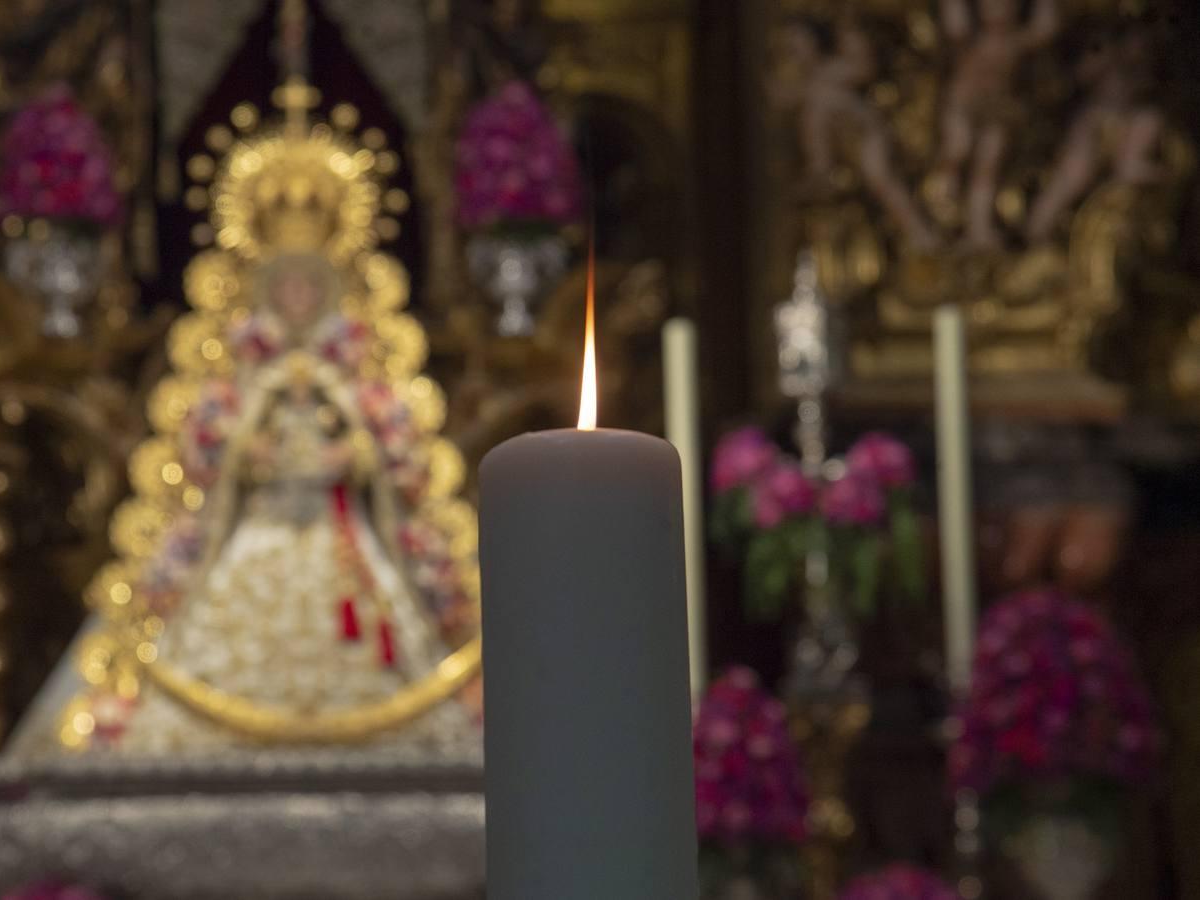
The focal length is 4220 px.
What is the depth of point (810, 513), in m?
6.286
